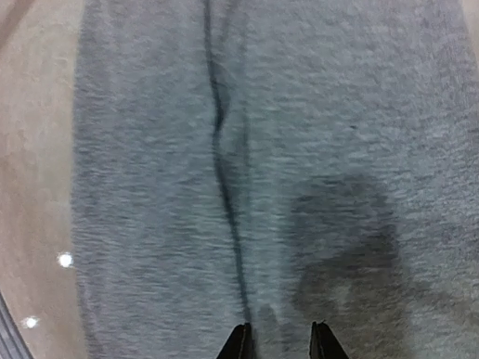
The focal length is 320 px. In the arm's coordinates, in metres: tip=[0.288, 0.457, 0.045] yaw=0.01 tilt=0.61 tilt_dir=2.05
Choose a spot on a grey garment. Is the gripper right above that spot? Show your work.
Grey garment: pixel (355, 150)
Where the gripper would land: (302, 311)
Gap right in the image ≈ 0.023 m
Gap up in the image ≈ 0.064 m
Image right, in the arm's axes = (cos(yaw), sin(yaw)) = (cos(0.01), sin(0.01)) = (1.000, 0.010)
Image up, in the arm's axes = (-sin(yaw), cos(yaw)) = (-0.010, 1.000)
Move = gap right × image right + gap up × image up = 0.023 × (1.000, 0.010) + 0.064 × (-0.010, 1.000) = (0.022, 0.064) m
New position = tip + move = (0.288, 0.457) + (0.022, 0.064) = (0.310, 0.521) m
Length of the move = √(0.022² + 0.064²) = 0.068 m
Lined up (within 0.02 m)? 0.068 ≥ 0.02, so no
